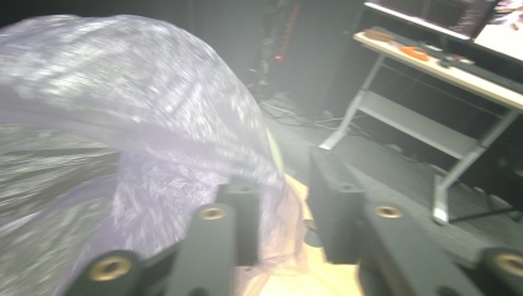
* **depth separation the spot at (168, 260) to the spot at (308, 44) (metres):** 1.7
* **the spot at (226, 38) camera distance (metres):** 1.5
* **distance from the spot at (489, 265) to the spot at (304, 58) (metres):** 1.9
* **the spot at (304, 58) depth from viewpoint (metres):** 1.8
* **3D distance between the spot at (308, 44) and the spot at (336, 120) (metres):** 0.6
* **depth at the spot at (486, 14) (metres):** 1.3
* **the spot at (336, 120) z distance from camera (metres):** 2.0
